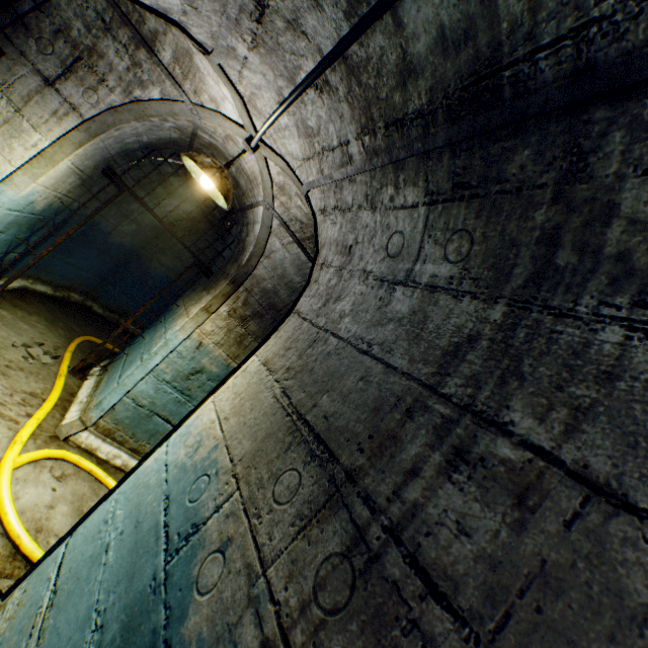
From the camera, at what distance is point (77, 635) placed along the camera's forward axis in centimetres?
113

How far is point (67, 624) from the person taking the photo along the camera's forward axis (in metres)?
1.20

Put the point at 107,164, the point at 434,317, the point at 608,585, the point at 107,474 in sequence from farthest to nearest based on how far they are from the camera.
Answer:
1. the point at 107,164
2. the point at 107,474
3. the point at 434,317
4. the point at 608,585

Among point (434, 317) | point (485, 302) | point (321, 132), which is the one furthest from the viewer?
point (321, 132)

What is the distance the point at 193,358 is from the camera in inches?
140

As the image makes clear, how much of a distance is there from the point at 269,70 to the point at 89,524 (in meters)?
2.53

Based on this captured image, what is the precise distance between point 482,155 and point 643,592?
1.07m

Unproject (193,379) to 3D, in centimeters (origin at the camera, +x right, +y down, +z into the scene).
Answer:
(-145, 61, 361)

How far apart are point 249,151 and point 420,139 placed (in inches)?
69.3

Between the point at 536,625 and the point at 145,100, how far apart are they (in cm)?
371

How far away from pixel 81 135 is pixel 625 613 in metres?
3.94

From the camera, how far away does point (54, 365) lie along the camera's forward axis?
3984 millimetres

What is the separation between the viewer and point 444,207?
3.82 ft

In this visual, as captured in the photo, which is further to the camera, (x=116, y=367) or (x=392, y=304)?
(x=116, y=367)

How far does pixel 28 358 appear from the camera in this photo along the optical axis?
11.9ft

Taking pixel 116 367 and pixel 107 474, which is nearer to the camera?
pixel 107 474

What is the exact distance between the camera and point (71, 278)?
576 centimetres

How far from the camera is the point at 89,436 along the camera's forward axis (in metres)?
3.26

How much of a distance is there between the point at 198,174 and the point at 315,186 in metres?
1.11

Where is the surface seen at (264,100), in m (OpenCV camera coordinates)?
(-0.37, -1.38, 2.01)

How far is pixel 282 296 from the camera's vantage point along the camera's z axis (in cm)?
375

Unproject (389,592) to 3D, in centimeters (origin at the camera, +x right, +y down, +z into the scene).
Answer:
(13, 55, 67)

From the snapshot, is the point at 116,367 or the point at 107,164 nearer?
the point at 107,164
